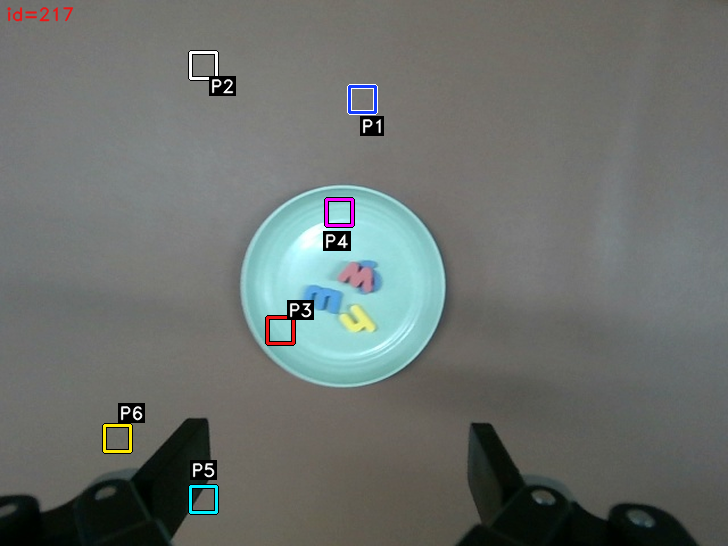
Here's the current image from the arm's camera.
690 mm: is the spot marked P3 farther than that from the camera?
no
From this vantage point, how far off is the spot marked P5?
roughly 476 mm
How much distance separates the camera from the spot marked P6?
roughly 471 mm
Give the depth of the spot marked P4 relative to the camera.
roughly 449 mm
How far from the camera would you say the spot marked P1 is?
roughly 448 mm
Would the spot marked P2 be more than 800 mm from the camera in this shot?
no
